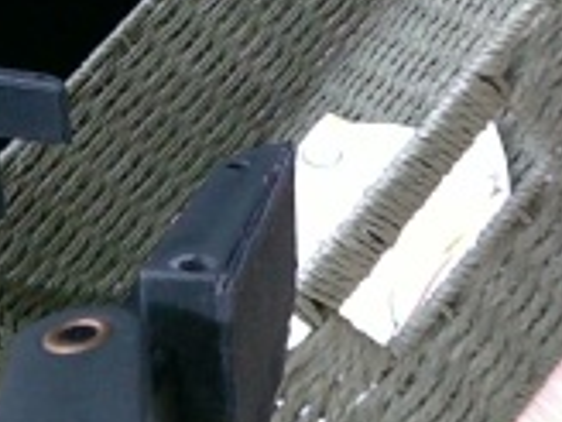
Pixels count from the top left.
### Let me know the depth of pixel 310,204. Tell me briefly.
Pixel 310,204 appears at a camera distance of 39.3 cm.

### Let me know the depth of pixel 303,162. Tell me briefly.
Pixel 303,162 appears at a camera distance of 41.8 cm.

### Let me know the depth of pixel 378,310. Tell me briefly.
Pixel 378,310 appears at a camera distance of 32.0 cm.

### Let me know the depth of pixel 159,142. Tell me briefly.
Pixel 159,142 appears at a camera distance of 45.0 cm.

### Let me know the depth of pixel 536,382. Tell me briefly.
Pixel 536,382 appears at a camera distance of 27.4 cm.

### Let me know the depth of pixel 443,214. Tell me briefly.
Pixel 443,214 appears at a camera distance of 32.8 cm.

